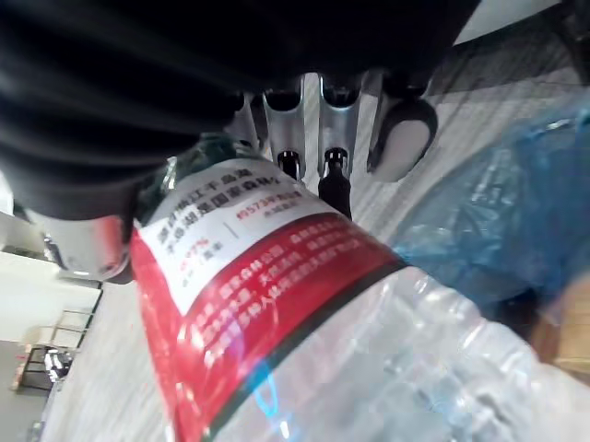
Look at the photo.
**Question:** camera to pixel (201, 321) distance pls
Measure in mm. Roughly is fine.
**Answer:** roughly 62 millimeters

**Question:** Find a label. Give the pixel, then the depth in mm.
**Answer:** (250, 304), 59 millimeters

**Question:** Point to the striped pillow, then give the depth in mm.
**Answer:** striped pillow not found

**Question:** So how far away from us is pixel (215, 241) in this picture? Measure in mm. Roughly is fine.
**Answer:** roughly 66 millimeters

